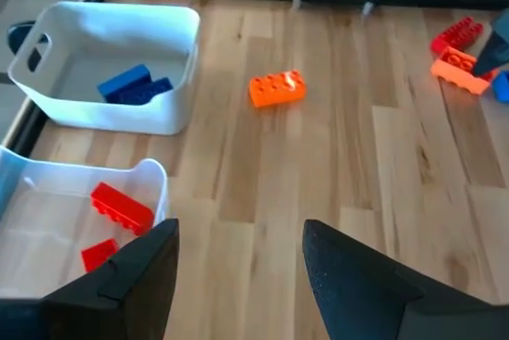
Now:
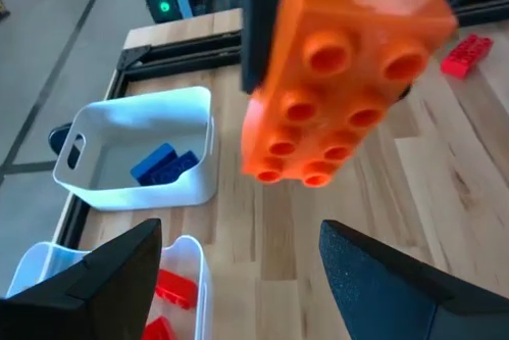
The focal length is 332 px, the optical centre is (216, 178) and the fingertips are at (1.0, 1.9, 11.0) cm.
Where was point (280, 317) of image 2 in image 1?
[231, 256]
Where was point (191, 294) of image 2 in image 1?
[146, 222]
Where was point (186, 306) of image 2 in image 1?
[139, 233]
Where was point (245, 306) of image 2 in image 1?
[198, 241]
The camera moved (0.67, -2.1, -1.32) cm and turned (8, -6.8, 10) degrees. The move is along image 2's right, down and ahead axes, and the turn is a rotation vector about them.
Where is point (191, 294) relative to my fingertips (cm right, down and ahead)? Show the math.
Same point in image 1: (146, 222)
Lens distortion: small
Without the rotation = (146, 222) rotated by (-8, 6.8, -10) degrees = (198, 277)
Disparity in y = 277 - 294 = -17 px
Pixels from centre = 277 - 178 = 99 px
Depth = (focal length * move down - pixels from centre * move ahead) / disparity = (332 * (-2.1) - 99 * (-1.32)) / (-17) = (-697.2 - (-130.68)) / (-17) = -566.52 / (-17) = 33.3 cm
Right of the camera = (x - centre x) * depth / focal length = (191 - 216) * 33.3 / 332 = -2.5 cm
Down from the camera = (y - centre y) * depth / focal length = (294 - 178) * 33.3 / 332 = 11.6 cm
Offset = (right, down, depth) - fingertips = (-2.5, 11.6, 33.3) - (1.0, 1.9, 11.0) = (-3.5, 9.7, 22.3) cm
Between the fingers? no
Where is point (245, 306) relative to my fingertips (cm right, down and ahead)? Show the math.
Same point in image 1: (198, 241)
Lens distortion: small, but the point shifts too little to triangulate reliably
Depth: about 33.3 cm
Right of the camera = (x - centre x) * depth / focal length = (245 - 216) * 33.3 / 332 = 2.9 cm
Down from the camera = (y - centre y) * depth / focal length = (306 - 178) * 33.3 / 332 = 12.8 cm
Offset = (right, down, depth) - fingertips = (2.9, 12.8, 33.3) - (1.0, 1.9, 11.0) = (1.9, 10.9, 22.3) cm
Between the fingers? no
